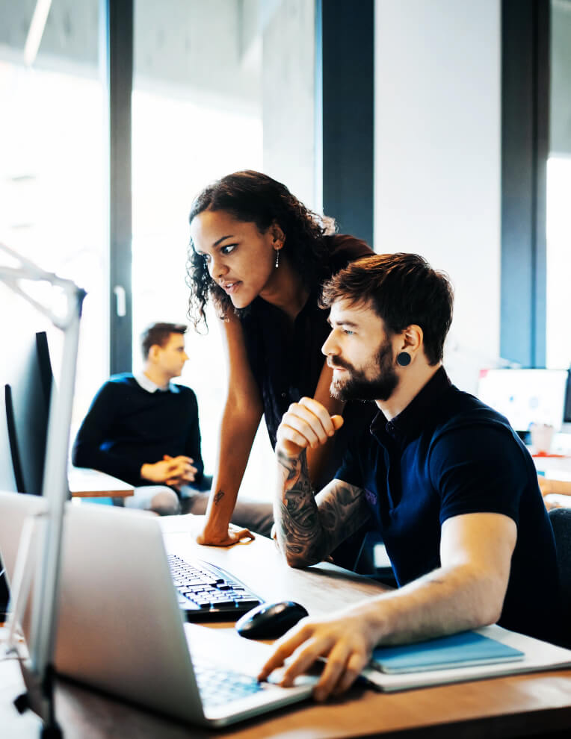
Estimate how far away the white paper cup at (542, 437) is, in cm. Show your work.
Edge pixels: (542, 423), (542, 455)
Real span ≈ 12.4 cm
Span in pixels = 455 - 423 = 32 px
Focal length ≈ 710 px
Distance from the camera = focal length × real span / span in pixels = 710 × 12.4 / 32 = 275.1 cm
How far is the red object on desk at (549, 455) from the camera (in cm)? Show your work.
Edge pixels: (532, 455), (570, 455)
Real span ≈ 14.8 cm
Span in pixels = 570 - 532 = 38 px
Distance from the camera = focal length × real span / span in pixels = 710 × 14.8 / 38 = 276.5 cm
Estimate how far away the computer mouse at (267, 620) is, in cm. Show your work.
Edge pixels: (235, 625), (307, 616)
Real span ≈ 8.7 cm
Span in pixels = √((307 - 235)² + (625 - 616)²) = 73 px
Distance from the camera = focal length × real span / span in pixels = 710 × 8.7 / 73 = 84.6 cm
